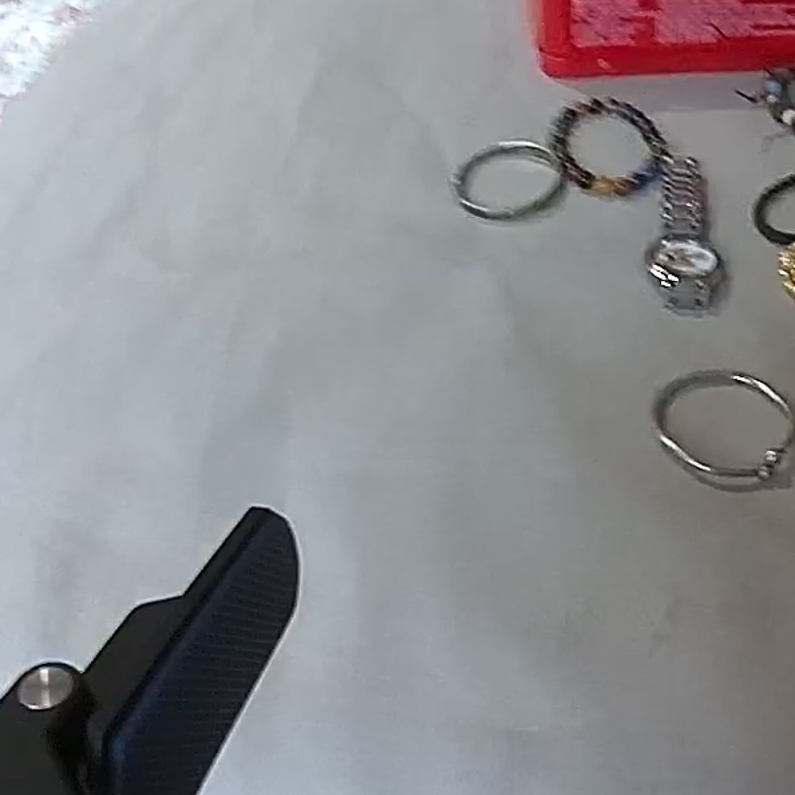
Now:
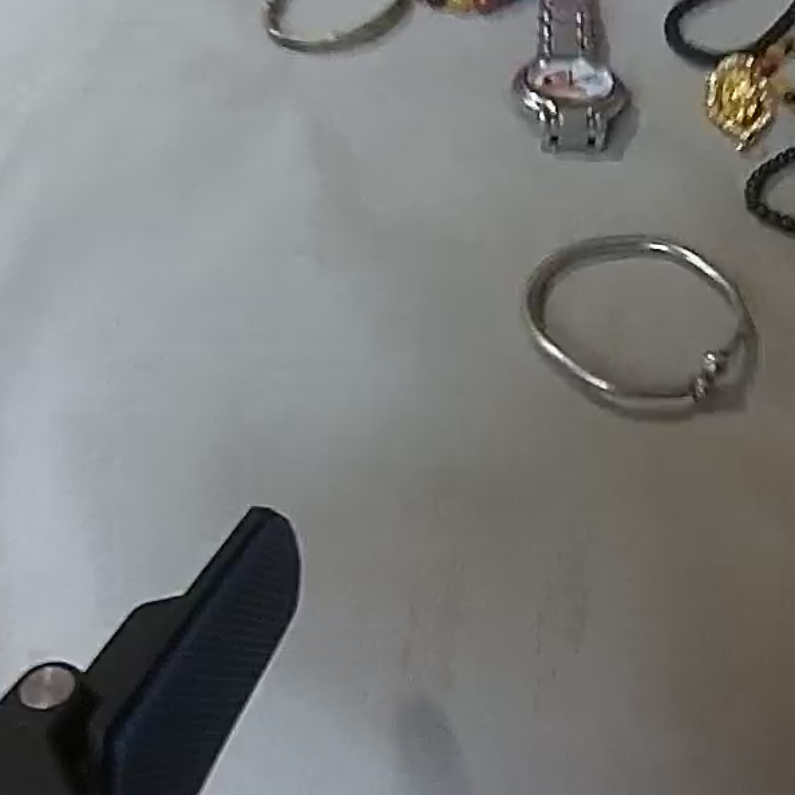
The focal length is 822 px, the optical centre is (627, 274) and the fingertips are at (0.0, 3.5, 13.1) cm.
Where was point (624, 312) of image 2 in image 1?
[717, 421]
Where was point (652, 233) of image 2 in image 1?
[738, 369]
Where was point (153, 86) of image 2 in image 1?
[364, 242]
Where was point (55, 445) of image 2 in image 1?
[316, 497]
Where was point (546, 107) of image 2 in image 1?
[668, 277]
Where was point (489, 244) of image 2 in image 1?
[627, 373]
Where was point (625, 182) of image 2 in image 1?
[721, 333]
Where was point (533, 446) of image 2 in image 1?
[654, 502]
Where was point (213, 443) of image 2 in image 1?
[438, 499]
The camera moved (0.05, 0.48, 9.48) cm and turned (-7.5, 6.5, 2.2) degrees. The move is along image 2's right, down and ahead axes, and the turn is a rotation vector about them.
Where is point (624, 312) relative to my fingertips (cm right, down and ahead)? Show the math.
In image 1: (717, 421)
Lens distortion: small
Corrected for the turn = (717, 421) rotated by (7.5, -6.5, -2.2) degrees = (626, 310)
Shift in x = 626 - 624 = 2 px, too small to triangulate
Estimated depth ≈ 18.0 cm
Right of the camera = (x - centre x) * depth / focal length = (624 - 627) * 18.0 / 822 = -0.1 cm
Down from the camera = (y - centre y) * depth / focal length = (312 - 274) * 18.0 / 822 = 0.8 cm
From the fingertips = (right, down, depth) - fingertips = (-0.1, 0.8, 18.0) - (0.0, 3.5, 13.1) = (-0.1, -2.7, 4.9) cm
Between the fingers? no
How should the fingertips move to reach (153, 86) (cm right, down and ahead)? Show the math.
In image 1: (364, 242)
Lens distortion: too large to triangulate
Estimated depth ≈ 21.7 cm
Right of the camera ≈ -14.5 cm
Down from the camera ≈ -5.8 cm
From the fingertips = (right, down, depth) - fingertips = (-14.5, -5.8, 21.7) - (0.0, 3.5, 13.1) = (-14.5, -9.3, 8.6) cm
Between the fingers? no
